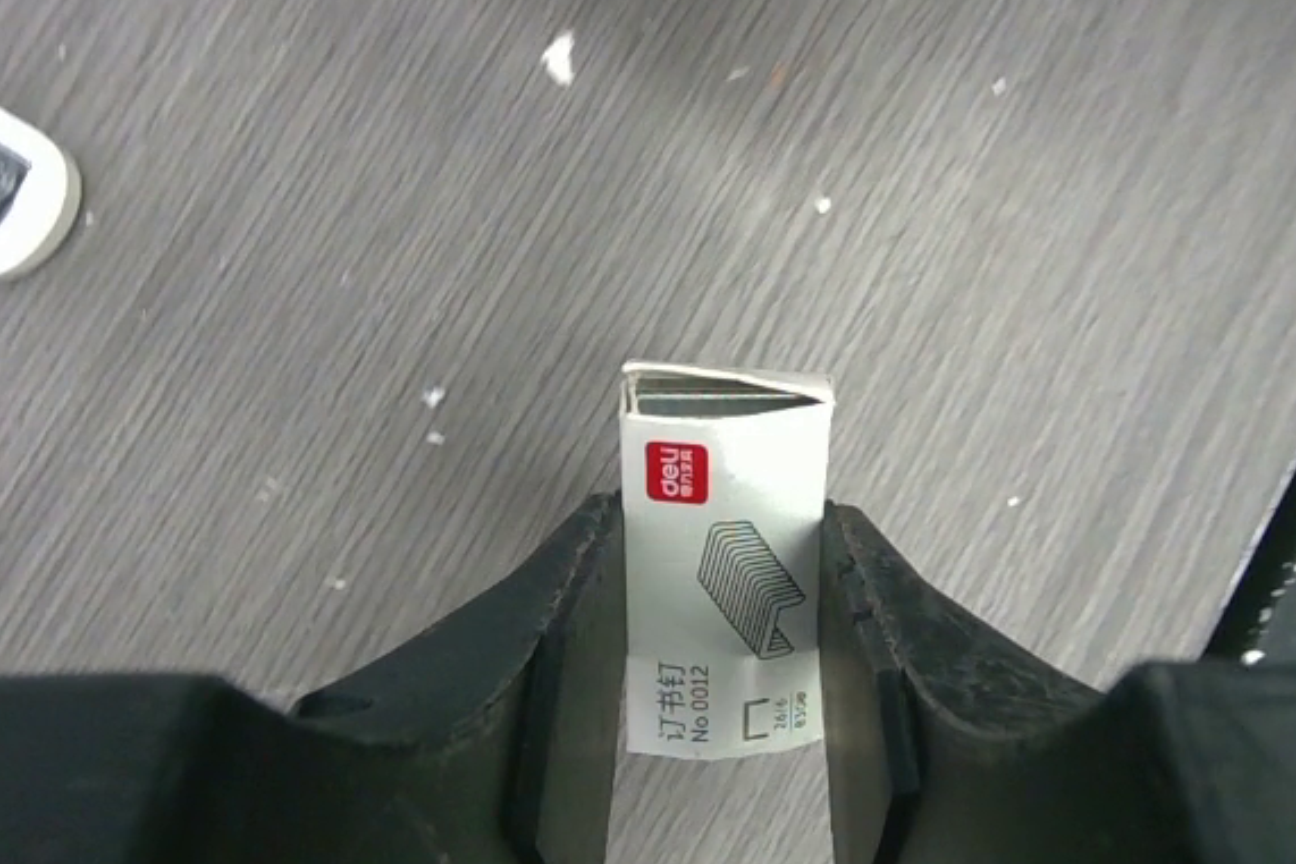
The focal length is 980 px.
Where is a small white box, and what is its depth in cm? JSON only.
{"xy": [725, 427], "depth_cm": 13.1}
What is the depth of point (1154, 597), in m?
0.223
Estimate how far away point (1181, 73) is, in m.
0.227
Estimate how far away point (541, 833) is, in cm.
7.2
